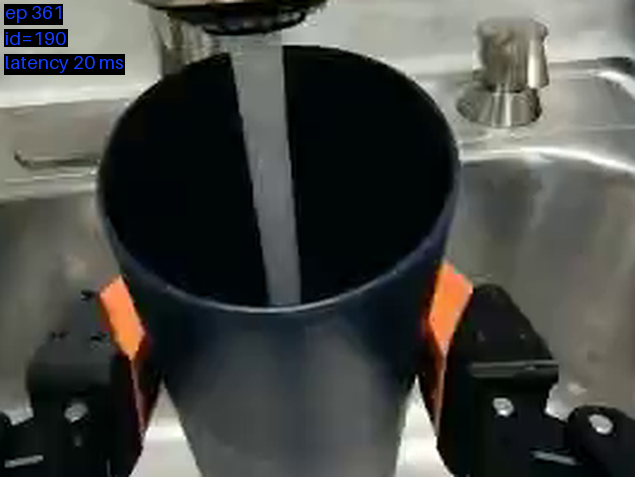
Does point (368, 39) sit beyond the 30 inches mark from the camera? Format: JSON {"value": false}
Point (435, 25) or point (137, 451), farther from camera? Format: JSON {"value": "point (435, 25)"}
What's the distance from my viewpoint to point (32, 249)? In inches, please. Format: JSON {"value_in": 13.3}
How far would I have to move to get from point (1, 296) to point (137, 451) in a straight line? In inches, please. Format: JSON {"value_in": 10.2}
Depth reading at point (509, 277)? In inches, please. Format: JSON {"value_in": 14.0}
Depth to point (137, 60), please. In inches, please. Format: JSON {"value_in": 15.5}
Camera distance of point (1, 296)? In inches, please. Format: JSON {"value_in": 14.0}
